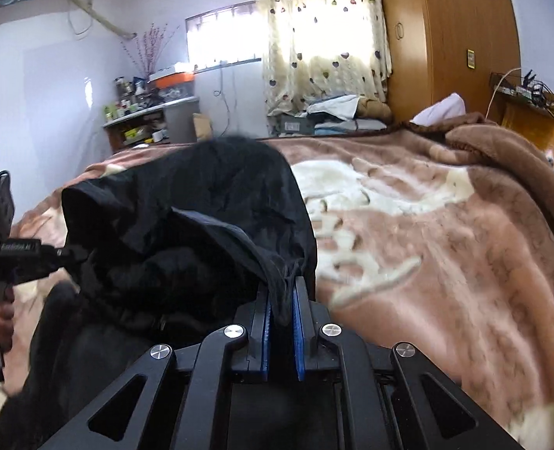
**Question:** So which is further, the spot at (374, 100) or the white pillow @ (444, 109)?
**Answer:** the spot at (374, 100)

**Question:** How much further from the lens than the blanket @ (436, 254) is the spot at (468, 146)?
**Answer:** approximately 10.2 cm

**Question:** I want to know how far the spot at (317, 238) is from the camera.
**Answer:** approximately 41.6 cm

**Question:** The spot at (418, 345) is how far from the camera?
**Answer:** approximately 21.3 cm

